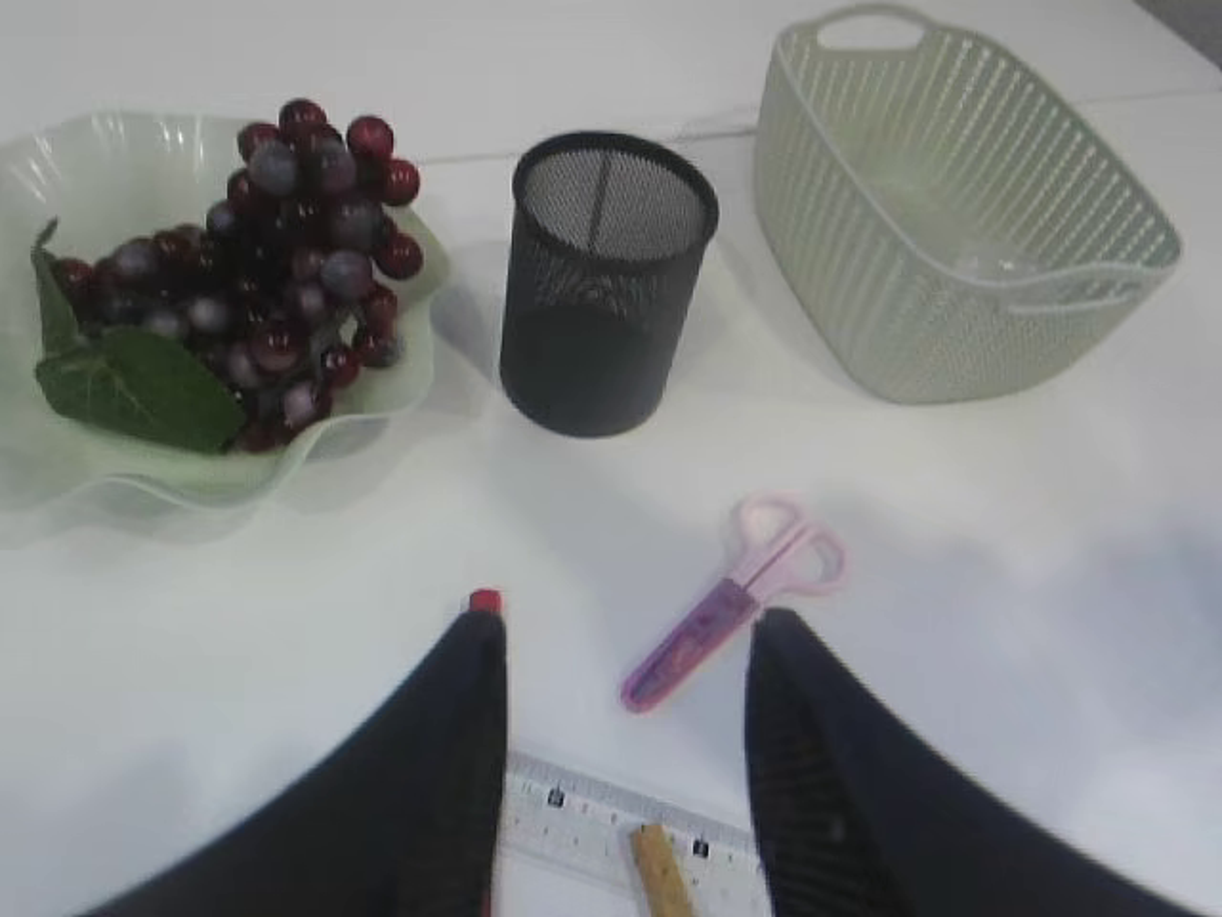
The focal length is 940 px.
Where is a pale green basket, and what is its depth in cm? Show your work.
Location: (955, 230)
Edges: (800, 307), (1054, 89)
Apparent span = √((1054 − 800)² + (307 − 89)²) = 335 px
True span ≈ 18.2 cm
Distance from the camera = focal length × true span ÷ apparent span = 940 × 18.2 ÷ 335 = 51.1 cm
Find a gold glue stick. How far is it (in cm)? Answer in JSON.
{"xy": [663, 870], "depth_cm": 30.3}
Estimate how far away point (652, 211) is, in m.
0.41
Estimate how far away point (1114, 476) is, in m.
0.46
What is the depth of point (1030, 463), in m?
0.46
